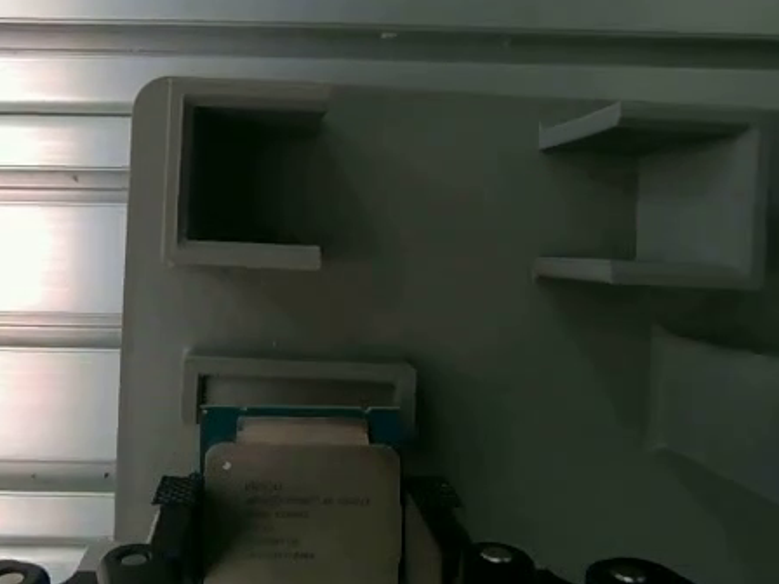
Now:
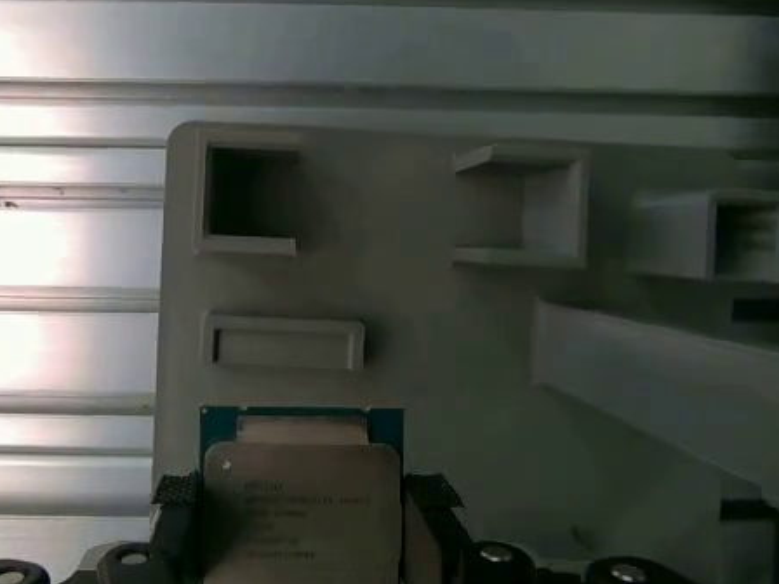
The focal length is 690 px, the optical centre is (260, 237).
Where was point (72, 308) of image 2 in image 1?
[5, 341]
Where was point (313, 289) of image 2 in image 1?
[342, 316]
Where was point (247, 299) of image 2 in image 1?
[248, 331]
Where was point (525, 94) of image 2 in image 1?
[637, 43]
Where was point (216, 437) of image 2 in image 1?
on the gripper
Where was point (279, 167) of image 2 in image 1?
[293, 143]
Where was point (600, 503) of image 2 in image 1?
out of view
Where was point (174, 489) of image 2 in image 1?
on the gripper
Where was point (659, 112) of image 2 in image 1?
out of view
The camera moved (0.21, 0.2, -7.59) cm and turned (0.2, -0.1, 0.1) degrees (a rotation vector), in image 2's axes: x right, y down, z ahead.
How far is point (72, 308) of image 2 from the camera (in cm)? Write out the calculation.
Same point in image 1: (5, 341)
Lens distortion: small
With the camera's turn undone = (5, 341) rotated by (-0.2, 0.1, -0.1) degrees = (6, 344)
Parallax in x = 6 - 72 = -66 px
Pixels from centre = 6 - 260 = -254 px
Depth = (focal length * move right - pixels from centre * move ahead) / parallax = (690 * 0.21 - (-254) * (-7.59)) / (-66) = (144.9 - 1927.86) / (-66) = -1782.96 / (-66) = 27.0 cm
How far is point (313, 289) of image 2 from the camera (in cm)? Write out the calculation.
Same point in image 1: (342, 316)
Lens distortion: small
With the camera's turn undone = (342, 316) rotated by (-0.2, 0.1, -0.1) degrees = (343, 318)
Parallax in x = 343 - 313 = 30 px
Pixels from centre = 343 - 260 = 83 px
Depth = (focal length * move right - pixels from centre * move ahead) / parallax = (690 * 0.21 - 83 * (-7.59)) / 30 = (144.9 - (-629.97)) / 30 = 774.87 / 30 = 25.8 cm
